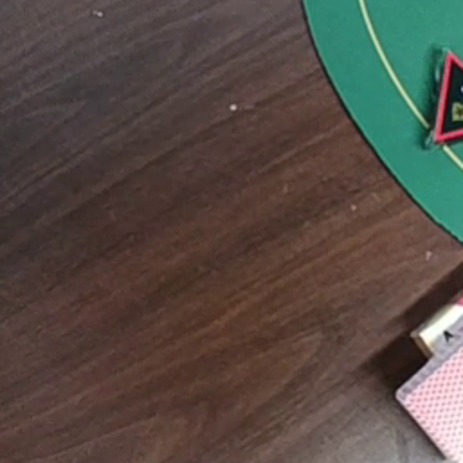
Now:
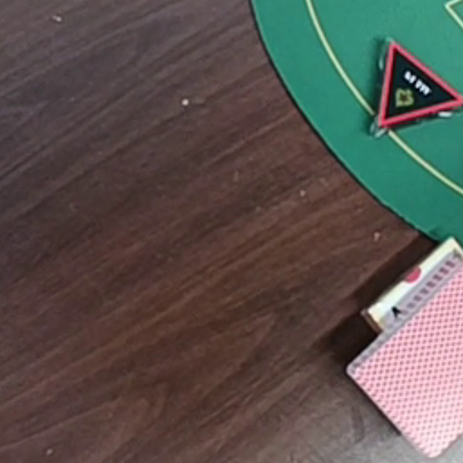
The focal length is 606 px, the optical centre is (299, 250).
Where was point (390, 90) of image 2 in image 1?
[446, 104]
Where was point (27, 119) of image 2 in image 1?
[66, 119]
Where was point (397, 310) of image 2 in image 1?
[449, 334]
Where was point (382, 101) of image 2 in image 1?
[438, 115]
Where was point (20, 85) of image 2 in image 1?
[58, 83]
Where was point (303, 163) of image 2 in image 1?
[355, 175]
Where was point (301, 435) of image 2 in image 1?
[344, 458]
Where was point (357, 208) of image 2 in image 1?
[409, 225]
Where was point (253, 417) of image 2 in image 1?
[295, 438]
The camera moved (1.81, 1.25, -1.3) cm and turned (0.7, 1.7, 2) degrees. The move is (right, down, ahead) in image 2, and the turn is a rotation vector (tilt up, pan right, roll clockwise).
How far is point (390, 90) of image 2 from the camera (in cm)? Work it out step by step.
In image 1: (446, 104)
Lens distortion: too large to triangulate
Estimated depth: about 35.8 cm
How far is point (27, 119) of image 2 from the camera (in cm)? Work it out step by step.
In image 1: (66, 119)
Lens distortion: too large to triangulate
Estimated depth: about 34.6 cm
